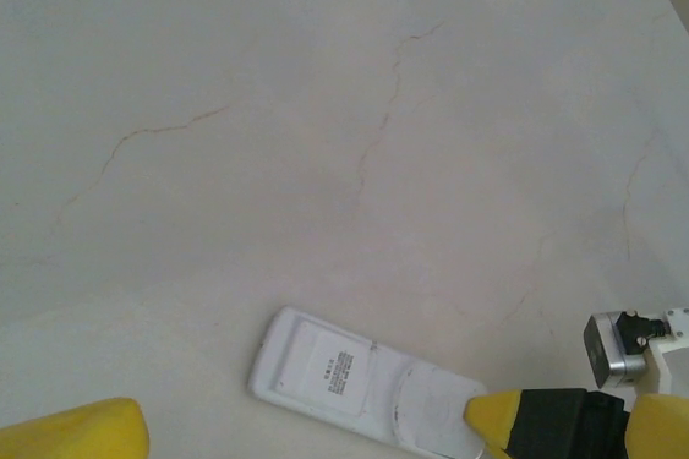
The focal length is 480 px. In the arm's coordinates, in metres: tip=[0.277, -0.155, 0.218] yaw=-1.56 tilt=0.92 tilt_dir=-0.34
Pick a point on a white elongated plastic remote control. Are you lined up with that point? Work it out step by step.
White elongated plastic remote control: at (318, 370)
Going straight down, the gripper lands at: (235, 437)
Offset right in the image ≈ 0.042 m
Offset up in the image ≈ 0.037 m
Image right, in the arm's axes = (cos(yaw), sin(yaw)) = (cos(-1.56), sin(-1.56)) = (0.011, -1.000)
Image up, in the arm's axes = (-sin(yaw), cos(yaw)) = (1.000, 0.011)
Move = offset right · image right + offset up · image up = 0.042 · (0.011, -1.000) + 0.037 · (1.000, 0.011) = (0.037, -0.042) m
New position = tip + move = (0.277, -0.155) + (0.037, -0.042) = (0.314, -0.197) m
Distance to move = √(0.037² + (-0.042)²) = 0.056 m
Lined up (within 0.02 m)? 0.056 ≥ 0.02, so no
